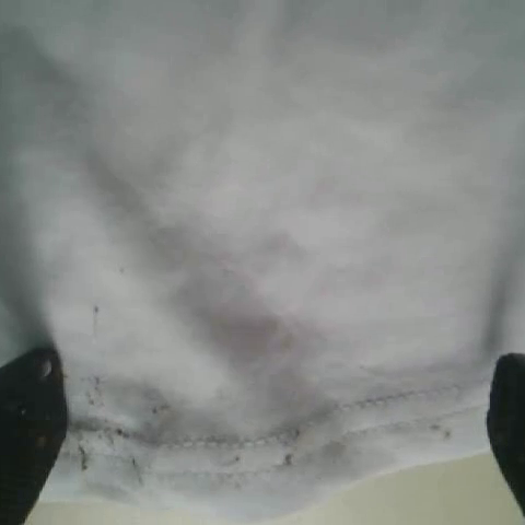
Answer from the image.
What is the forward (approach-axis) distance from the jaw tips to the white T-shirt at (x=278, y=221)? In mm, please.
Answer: Measured along the approach axis, the fingertips are short of the white T-shirt by 9 millimetres.
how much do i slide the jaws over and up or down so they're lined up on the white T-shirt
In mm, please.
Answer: Getting the TCP in line with the white T-shirt takes 1 millimetre right and 35 millimetres up.
